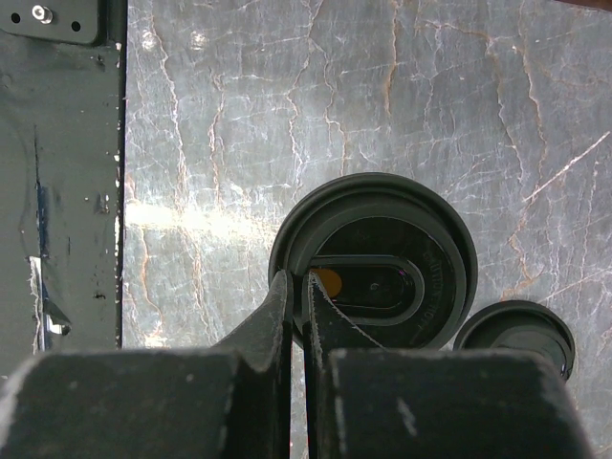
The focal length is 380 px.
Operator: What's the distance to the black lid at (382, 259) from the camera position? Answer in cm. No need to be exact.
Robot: 15 cm.
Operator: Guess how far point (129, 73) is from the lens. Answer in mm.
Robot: 258 mm.
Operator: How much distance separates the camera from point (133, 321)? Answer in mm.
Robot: 304 mm.
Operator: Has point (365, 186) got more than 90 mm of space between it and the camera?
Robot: Yes.
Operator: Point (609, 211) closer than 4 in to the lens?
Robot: No.
